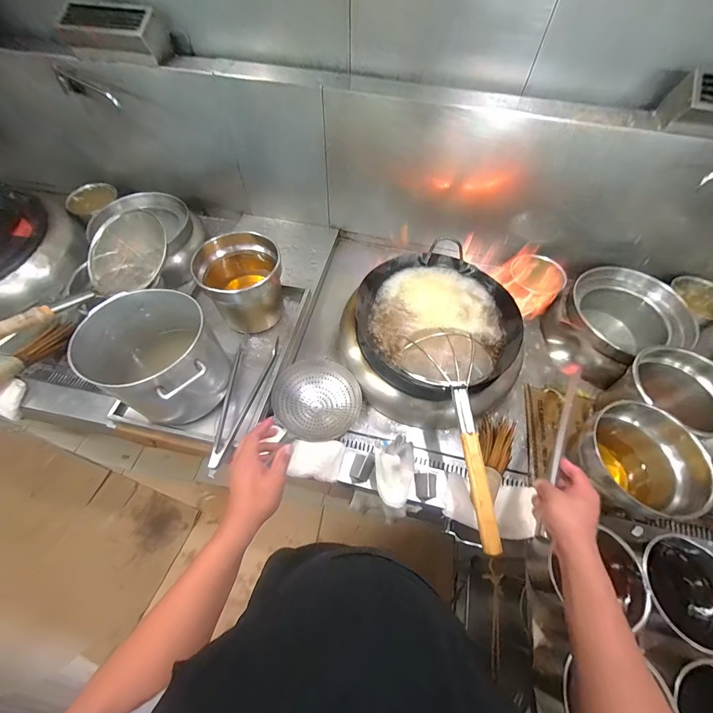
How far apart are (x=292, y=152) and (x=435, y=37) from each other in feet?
1.886

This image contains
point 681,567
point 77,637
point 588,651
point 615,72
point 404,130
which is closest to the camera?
point 588,651

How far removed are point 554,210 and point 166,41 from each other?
1.226 meters

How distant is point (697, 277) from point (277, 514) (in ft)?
5.722

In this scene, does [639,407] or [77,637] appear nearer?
[639,407]

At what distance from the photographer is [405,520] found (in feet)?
4.630

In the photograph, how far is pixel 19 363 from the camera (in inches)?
34.89

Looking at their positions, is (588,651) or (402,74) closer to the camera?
(588,651)

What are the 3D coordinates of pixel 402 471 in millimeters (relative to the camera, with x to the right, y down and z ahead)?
(104, 260, 744)

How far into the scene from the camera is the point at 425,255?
980 mm

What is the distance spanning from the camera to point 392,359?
841 mm

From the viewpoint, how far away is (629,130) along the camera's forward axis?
81.0 centimetres

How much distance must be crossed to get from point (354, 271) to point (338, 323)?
0.789 feet

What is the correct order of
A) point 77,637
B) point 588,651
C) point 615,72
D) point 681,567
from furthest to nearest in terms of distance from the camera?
point 77,637
point 615,72
point 681,567
point 588,651

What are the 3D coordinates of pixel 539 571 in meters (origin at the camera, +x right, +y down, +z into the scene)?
(0.382, 0.450, 0.686)

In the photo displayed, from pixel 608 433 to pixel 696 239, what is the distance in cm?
74.5

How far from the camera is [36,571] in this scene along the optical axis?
1.261 meters

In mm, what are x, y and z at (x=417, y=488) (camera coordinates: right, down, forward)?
(145, 313, 778)

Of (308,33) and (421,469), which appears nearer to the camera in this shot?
(421,469)

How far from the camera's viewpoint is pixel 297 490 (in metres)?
1.446

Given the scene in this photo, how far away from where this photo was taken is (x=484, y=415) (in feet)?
3.018

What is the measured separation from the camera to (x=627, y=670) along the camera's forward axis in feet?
1.173

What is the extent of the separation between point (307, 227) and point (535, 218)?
2.570 ft
